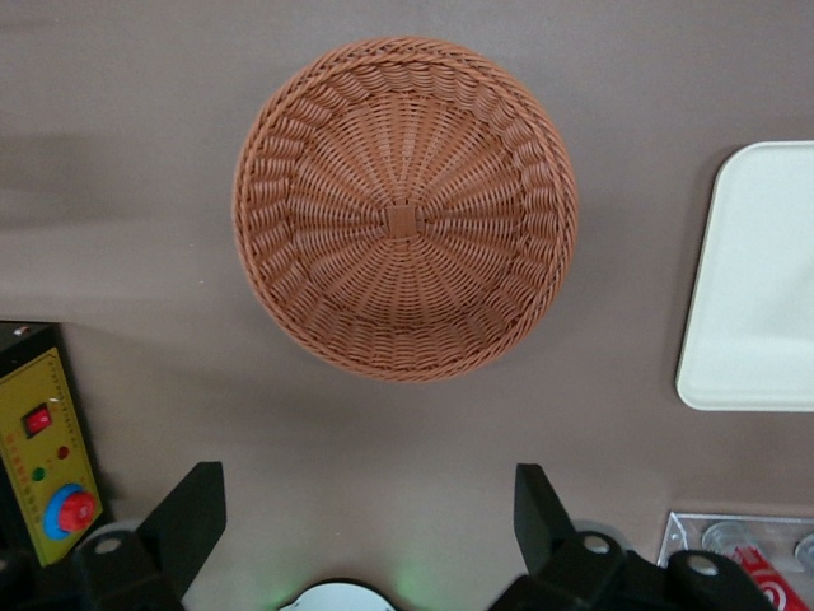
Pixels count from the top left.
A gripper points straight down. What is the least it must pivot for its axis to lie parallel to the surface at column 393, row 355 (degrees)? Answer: 32 degrees
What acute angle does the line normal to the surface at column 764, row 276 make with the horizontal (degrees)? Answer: 90 degrees
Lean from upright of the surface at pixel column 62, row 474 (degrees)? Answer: 0 degrees
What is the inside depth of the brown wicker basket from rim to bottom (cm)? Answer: 5.2 cm
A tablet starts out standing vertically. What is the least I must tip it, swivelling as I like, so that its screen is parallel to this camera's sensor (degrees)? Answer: 68 degrees
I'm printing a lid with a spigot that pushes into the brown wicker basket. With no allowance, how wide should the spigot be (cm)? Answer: 27.2 cm
